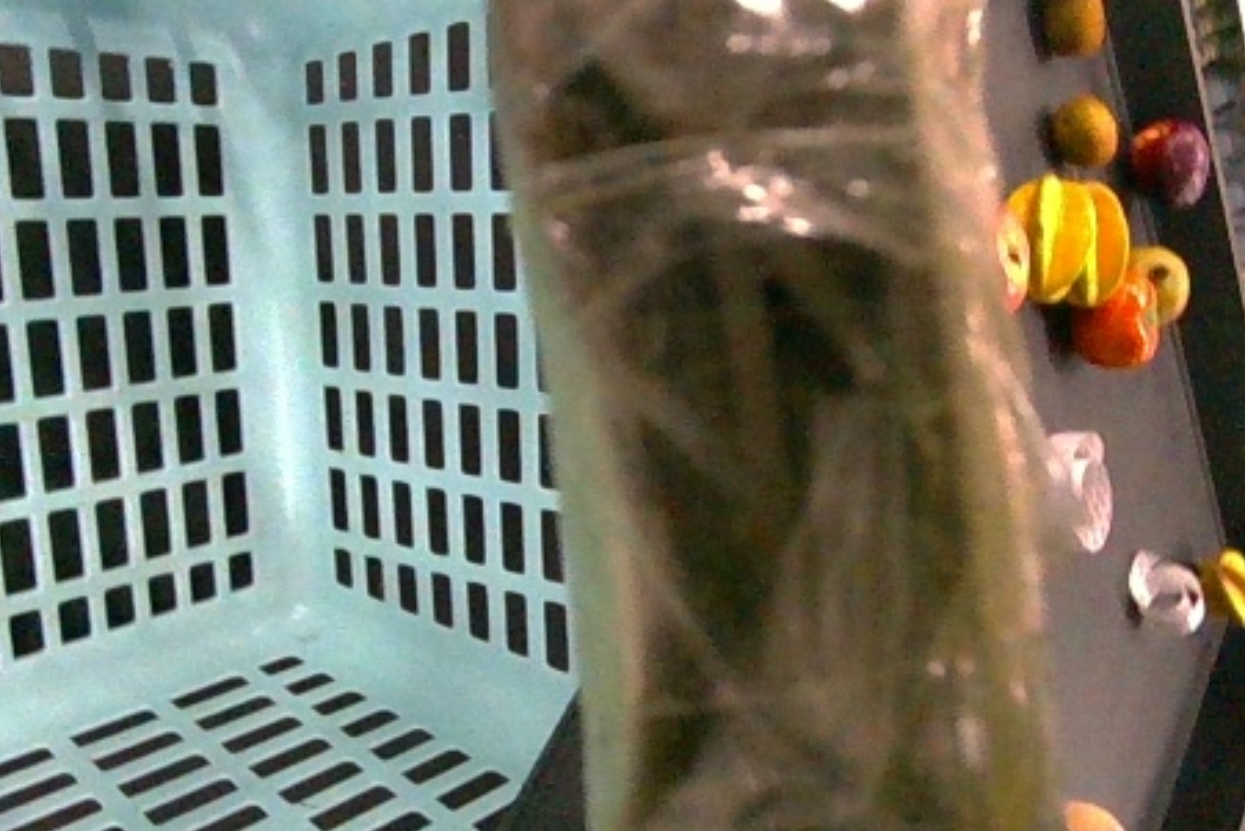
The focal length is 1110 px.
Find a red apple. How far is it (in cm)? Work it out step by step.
Location: (1171, 158)
Edges: (1170, 120), (1170, 202)
Span in pixels = 202 - 120 = 82 px
True span: about 8.1 cm
Depth = focal length * true span / span in pixels = 1110 * 8.1 / 82 = 109.6 cm
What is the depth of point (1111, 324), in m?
0.964
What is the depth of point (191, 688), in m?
0.339
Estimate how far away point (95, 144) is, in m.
0.304
